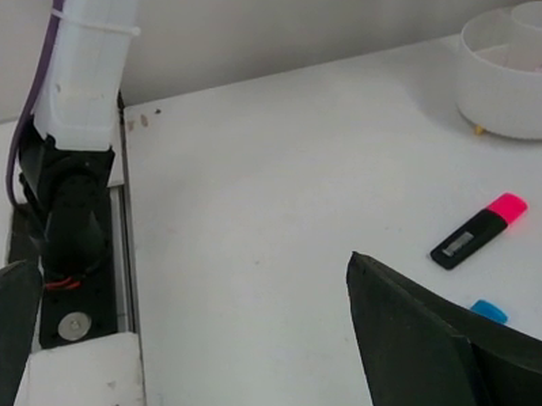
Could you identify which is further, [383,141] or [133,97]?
[133,97]

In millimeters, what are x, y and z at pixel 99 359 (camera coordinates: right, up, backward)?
(-144, -132, -440)

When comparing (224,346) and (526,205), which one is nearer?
(224,346)

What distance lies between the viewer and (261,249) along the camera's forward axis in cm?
52.0

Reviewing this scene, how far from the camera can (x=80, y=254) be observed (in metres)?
0.483

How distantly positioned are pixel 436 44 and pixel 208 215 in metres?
0.434

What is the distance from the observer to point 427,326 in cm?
9.8

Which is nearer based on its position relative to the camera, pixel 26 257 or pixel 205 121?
pixel 26 257

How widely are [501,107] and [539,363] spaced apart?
54.1 cm

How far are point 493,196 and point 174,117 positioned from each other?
0.391 m

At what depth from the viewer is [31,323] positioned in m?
0.137

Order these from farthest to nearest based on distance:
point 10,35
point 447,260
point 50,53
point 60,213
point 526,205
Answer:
1. point 10,35
2. point 526,205
3. point 447,260
4. point 60,213
5. point 50,53

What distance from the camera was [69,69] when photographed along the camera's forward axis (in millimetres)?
394

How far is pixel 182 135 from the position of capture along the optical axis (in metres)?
0.671

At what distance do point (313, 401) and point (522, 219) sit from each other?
0.880 ft

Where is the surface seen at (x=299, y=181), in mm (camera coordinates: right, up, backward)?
(29, 24, -588)

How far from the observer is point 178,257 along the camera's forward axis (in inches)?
20.51

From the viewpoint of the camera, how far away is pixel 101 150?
43.7cm

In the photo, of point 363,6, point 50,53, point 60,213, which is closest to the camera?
point 50,53

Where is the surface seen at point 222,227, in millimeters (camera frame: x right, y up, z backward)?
(-51, -25, -546)

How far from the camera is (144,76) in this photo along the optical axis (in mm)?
751

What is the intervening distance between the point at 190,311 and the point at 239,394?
91 millimetres

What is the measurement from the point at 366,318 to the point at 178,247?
16.17 inches
